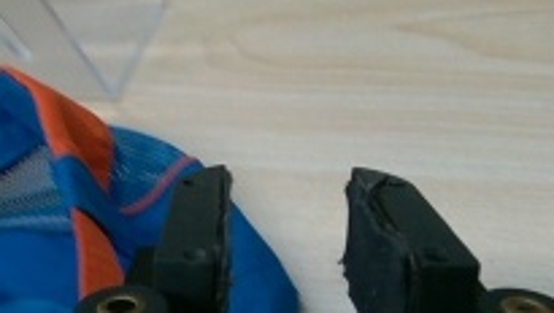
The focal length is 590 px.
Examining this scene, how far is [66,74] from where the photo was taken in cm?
24.2

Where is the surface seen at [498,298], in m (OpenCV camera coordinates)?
(0.027, 0.018, 0.074)

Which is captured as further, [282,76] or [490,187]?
[282,76]

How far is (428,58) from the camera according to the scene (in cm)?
21.9

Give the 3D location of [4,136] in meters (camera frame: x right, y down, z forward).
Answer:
(-0.098, -0.007, 0.206)

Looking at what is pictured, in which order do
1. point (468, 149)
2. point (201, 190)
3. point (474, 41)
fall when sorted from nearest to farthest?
point (201, 190), point (468, 149), point (474, 41)

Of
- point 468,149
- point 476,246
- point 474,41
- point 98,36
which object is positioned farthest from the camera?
point 98,36

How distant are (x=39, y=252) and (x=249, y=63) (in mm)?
109

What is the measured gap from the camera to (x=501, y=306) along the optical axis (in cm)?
7.3

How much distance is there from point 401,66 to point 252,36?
0.066m

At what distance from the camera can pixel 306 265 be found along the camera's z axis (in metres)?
0.180

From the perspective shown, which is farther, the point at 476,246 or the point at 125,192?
the point at 125,192

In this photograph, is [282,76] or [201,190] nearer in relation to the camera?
[201,190]

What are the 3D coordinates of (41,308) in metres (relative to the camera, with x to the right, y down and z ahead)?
(-0.077, 0.050, 0.186)

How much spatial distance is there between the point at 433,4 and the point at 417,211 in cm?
16.8

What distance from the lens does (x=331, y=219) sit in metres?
0.188

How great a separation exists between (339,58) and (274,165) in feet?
0.177

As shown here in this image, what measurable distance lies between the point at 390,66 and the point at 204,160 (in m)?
0.077

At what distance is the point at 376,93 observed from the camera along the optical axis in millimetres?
215

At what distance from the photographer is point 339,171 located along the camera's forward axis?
198 mm

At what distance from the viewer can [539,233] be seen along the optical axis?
170 mm

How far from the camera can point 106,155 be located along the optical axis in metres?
0.204

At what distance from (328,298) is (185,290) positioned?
4.13 inches
